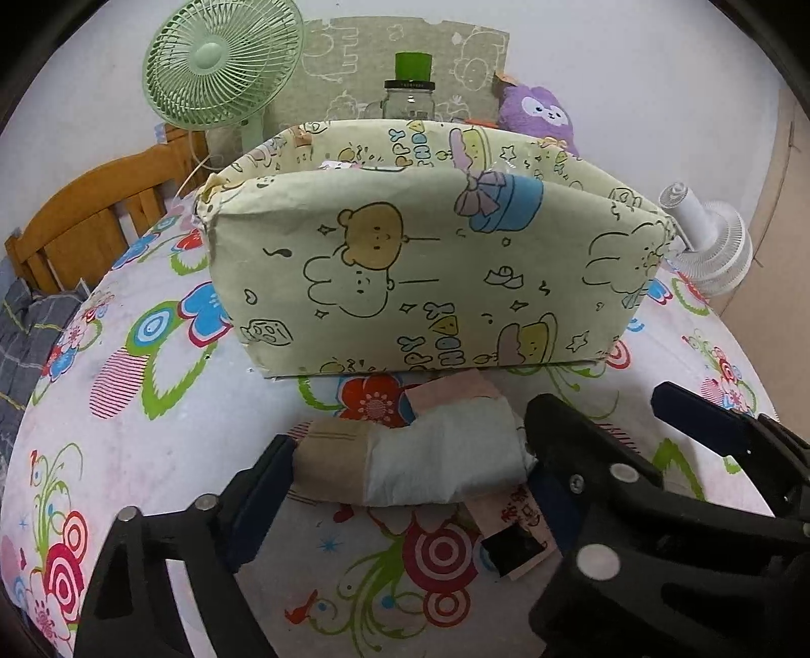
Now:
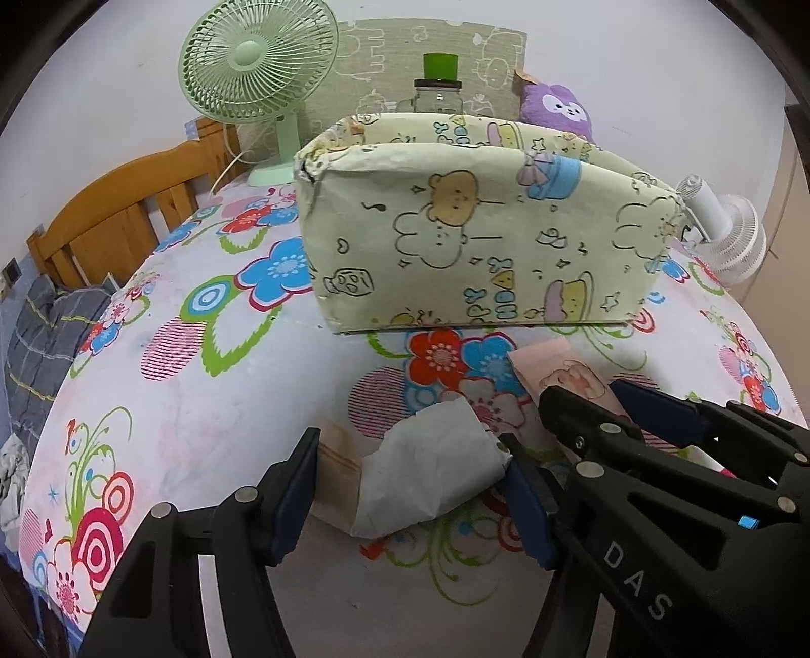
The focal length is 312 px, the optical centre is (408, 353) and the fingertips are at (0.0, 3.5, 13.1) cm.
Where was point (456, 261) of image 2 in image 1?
[383, 309]
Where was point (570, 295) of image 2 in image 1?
[529, 338]
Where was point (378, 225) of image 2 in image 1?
[285, 273]
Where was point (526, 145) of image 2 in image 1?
[493, 153]
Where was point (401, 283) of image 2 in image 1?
[322, 333]
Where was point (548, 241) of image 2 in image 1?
[499, 281]
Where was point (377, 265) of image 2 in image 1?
[292, 316]
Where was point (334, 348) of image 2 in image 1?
[263, 396]
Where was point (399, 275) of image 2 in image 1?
[318, 325]
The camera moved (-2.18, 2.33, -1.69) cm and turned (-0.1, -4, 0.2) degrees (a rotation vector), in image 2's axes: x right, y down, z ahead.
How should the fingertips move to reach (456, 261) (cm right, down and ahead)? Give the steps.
Match in image 1: (383, 309)
Lens distortion: small
Corrected for the turn = (383, 309) rotated by (0.1, 4, -0.2) degrees = (405, 309)
Disparity in x = 405 - 456 = -51 px
Pixels from centre = 405 - 408 = -3 px
Depth = (focal length × move right - pixels from centre × move ahead) / disparity = (312 × (-2.18) - (-3) × (-1.69)) / (-51) = (-680.16 - 5.07) / (-51) = -685.23 / (-51) = 13.4 cm
Right of the camera ≈ 2.2 cm
Down from the camera ≈ -4.1 cm
From the fingertips = (right, down, depth) - fingertips = (2.2, -4.1, 13.4) - (0.0, 3.5, 13.1) = (2.2, -7.6, 0.3) cm
Between the fingers? no
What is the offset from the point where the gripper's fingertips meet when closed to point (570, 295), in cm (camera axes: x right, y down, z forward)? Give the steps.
Match in image 1: (529, 338)
Lens distortion: too large to triangulate
Estimated depth ≈ 14.7 cm
Right of the camera ≈ 8.6 cm
Down from the camera ≈ -3.1 cm
From the fingertips = (right, down, depth) - fingertips = (8.6, -3.1, 14.7) - (0.0, 3.5, 13.1) = (8.6, -6.6, 1.6) cm
Between the fingers? no
